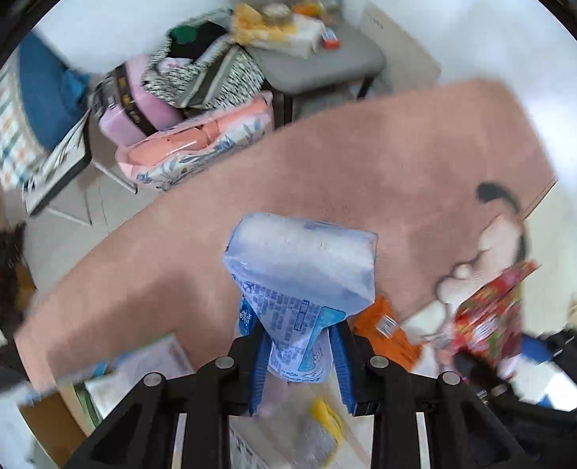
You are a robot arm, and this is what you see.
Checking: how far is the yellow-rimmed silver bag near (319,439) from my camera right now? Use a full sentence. From where the picture was taken, the yellow-rimmed silver bag near (319,439) is about 19.5 centimeters away.
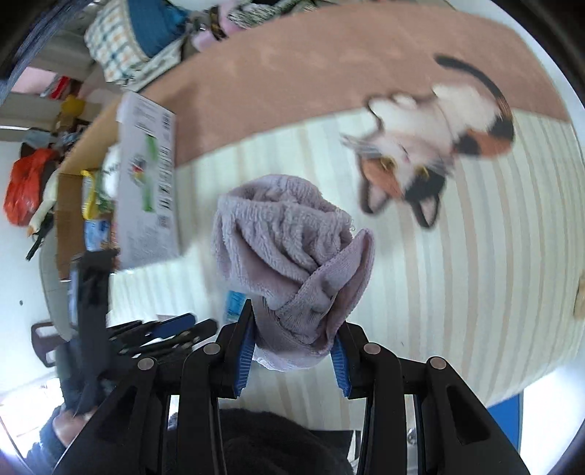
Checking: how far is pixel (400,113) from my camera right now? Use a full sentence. From where the picture was taken, pixel (400,113) is about 22.0 centimeters away.
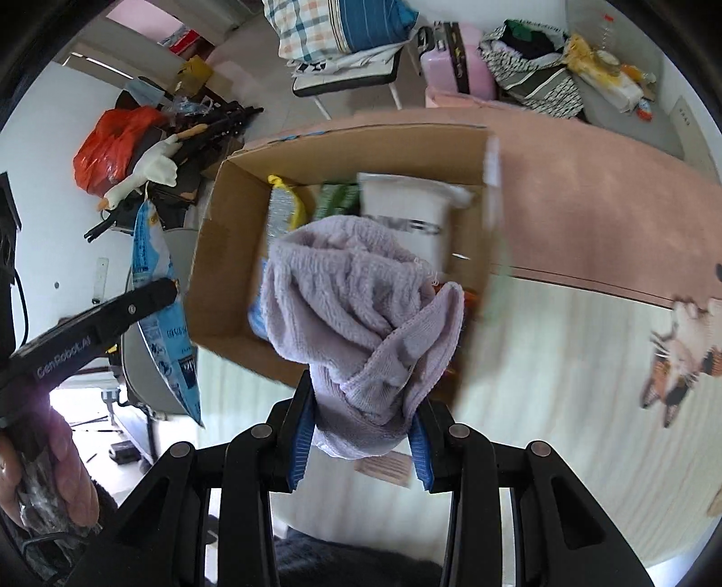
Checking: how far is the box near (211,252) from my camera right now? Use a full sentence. From where the picture was taken, the box near (211,252) is about 35.4 centimeters away.
